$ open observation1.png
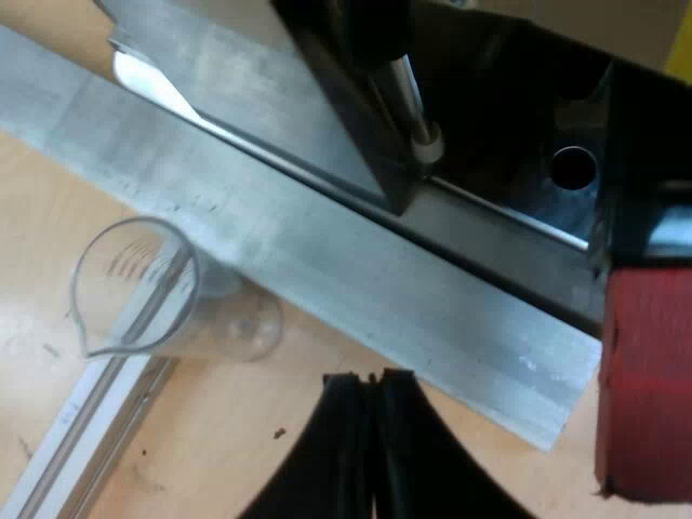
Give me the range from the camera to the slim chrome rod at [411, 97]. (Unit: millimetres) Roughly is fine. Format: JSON {"value_mm": 217}
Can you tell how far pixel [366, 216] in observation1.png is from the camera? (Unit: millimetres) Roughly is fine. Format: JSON {"value_mm": 300}
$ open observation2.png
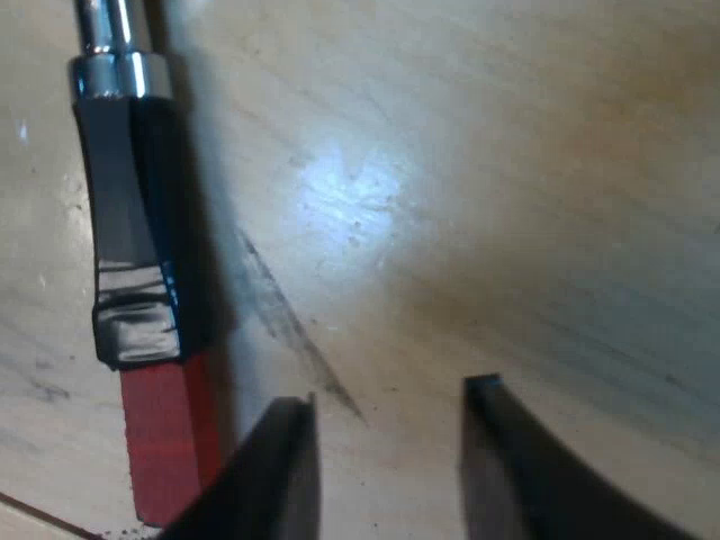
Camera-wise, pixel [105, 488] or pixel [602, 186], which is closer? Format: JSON {"value": "pixel [602, 186]"}
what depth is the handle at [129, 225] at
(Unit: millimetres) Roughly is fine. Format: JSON {"value_mm": 179}
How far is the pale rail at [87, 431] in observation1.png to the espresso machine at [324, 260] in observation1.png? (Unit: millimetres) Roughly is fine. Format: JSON {"value_mm": 150}
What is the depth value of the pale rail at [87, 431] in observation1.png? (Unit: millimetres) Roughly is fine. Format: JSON {"value_mm": 328}
